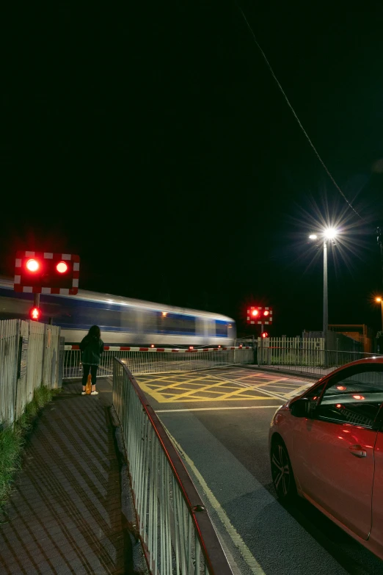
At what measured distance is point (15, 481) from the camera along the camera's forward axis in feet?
14.8

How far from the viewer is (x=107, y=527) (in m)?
3.50

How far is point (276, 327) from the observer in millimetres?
60000

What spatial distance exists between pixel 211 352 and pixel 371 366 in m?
17.0

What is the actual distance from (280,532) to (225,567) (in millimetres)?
2698

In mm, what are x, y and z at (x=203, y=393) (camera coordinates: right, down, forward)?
(317, 2781, 11164)

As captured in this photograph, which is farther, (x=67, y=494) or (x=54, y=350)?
(x=54, y=350)

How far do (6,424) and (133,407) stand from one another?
197 cm

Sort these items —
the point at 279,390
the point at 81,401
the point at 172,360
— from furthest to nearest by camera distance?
the point at 172,360
the point at 279,390
the point at 81,401

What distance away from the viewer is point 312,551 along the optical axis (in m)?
3.32

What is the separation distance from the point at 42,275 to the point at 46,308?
909 cm

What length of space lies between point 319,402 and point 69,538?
2.36 metres

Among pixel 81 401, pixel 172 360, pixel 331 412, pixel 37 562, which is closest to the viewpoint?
pixel 37 562

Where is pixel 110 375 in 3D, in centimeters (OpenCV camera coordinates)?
(-280, 304, 1475)

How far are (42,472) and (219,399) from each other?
6.04m

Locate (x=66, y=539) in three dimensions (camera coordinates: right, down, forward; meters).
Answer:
(-0.97, 1.95, 3.31)

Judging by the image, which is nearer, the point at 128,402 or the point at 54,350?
the point at 128,402

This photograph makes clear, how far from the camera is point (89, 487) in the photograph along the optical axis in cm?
440

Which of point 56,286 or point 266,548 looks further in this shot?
point 56,286

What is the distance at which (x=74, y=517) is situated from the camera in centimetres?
370

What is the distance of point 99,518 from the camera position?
367cm

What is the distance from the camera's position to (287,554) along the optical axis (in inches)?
128

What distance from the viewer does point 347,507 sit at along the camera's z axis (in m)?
3.09
